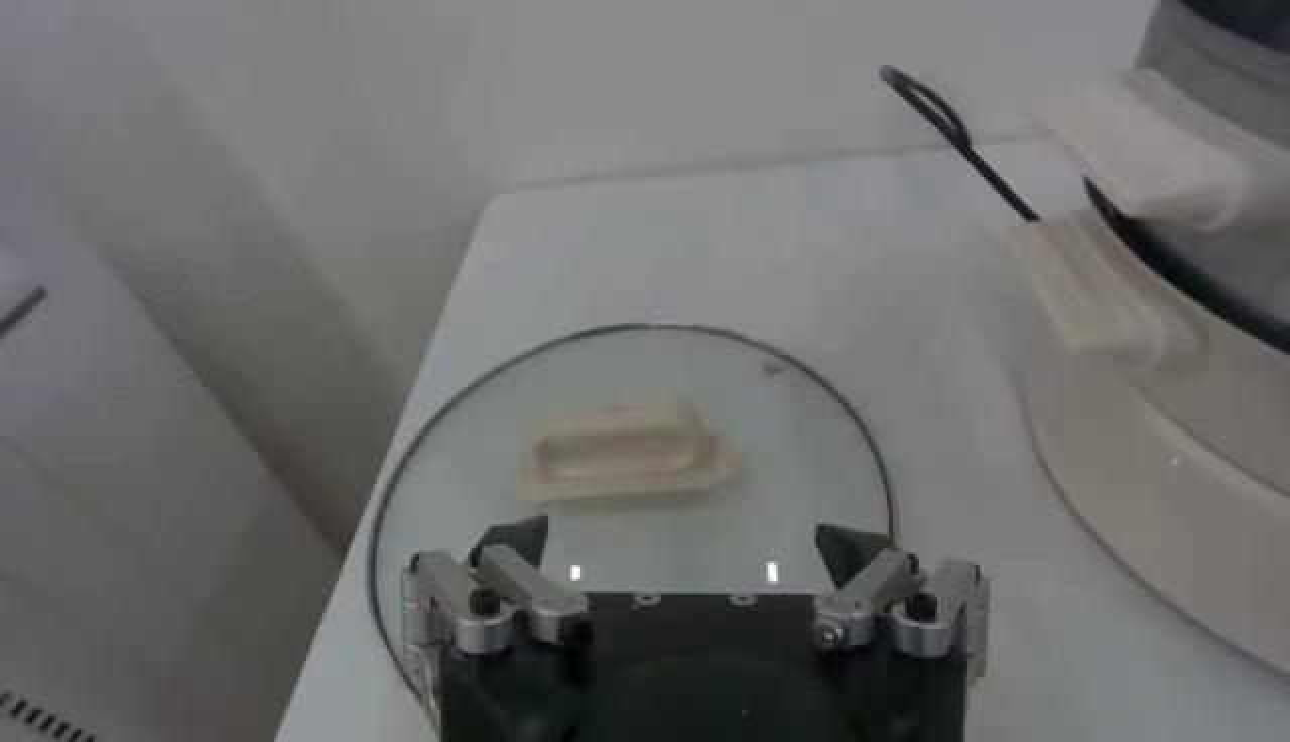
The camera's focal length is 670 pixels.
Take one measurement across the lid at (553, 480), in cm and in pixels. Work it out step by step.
Physical span ≈ 27.4 cm
Opposite edges: (381, 503), (868, 439)
Span in pixels = √((868 − 381)² + (503 − 439)²) = 491 px
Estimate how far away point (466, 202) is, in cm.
62.3
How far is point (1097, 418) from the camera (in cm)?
28.7
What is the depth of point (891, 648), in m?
0.144
